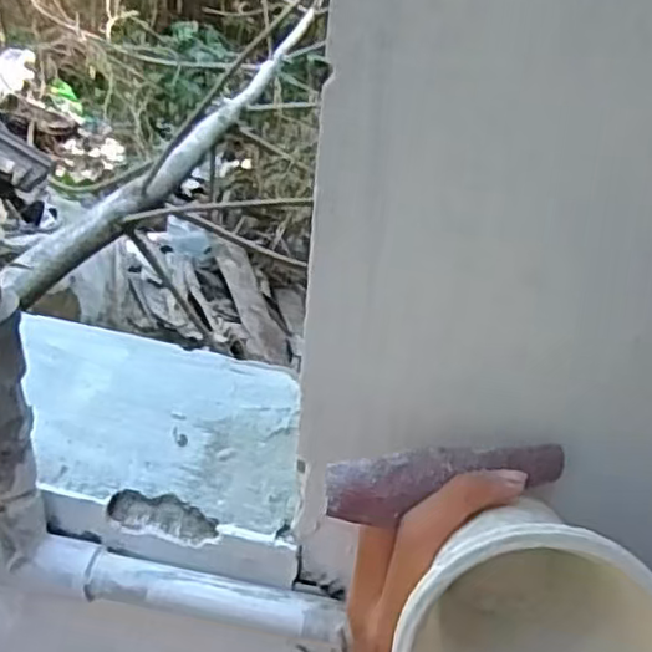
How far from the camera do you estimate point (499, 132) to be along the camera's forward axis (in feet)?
0.954

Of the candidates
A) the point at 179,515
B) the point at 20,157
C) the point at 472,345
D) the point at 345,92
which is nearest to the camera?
the point at 345,92

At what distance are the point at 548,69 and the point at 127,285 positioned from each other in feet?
5.829

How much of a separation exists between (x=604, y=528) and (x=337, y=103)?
210 millimetres

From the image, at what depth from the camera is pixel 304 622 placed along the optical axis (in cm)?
39.9

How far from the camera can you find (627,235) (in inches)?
11.73

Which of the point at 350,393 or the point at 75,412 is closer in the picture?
the point at 350,393

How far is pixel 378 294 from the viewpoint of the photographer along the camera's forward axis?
13.12 inches

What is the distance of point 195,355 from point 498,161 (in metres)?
0.301

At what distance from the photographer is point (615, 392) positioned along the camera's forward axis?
0.329 meters

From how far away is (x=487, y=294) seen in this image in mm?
321

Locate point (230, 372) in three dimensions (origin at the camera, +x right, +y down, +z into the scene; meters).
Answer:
(-0.061, 0.030, 0.530)

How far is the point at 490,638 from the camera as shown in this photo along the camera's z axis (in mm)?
338

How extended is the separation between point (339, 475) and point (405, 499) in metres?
0.027

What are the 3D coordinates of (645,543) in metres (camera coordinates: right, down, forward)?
(0.138, 0.094, 0.349)

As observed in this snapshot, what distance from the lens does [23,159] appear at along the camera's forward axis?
2380mm

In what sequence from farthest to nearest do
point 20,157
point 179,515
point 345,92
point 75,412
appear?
point 20,157 > point 75,412 > point 179,515 > point 345,92

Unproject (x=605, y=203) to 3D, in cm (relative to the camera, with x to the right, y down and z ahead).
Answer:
(10.1, -4.4, 29.4)

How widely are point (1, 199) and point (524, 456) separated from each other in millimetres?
2102

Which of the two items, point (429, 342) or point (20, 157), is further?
point (20, 157)

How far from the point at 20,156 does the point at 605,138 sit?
7.705 ft

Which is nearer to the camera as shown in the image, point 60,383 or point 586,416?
point 586,416

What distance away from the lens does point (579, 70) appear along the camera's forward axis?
276mm
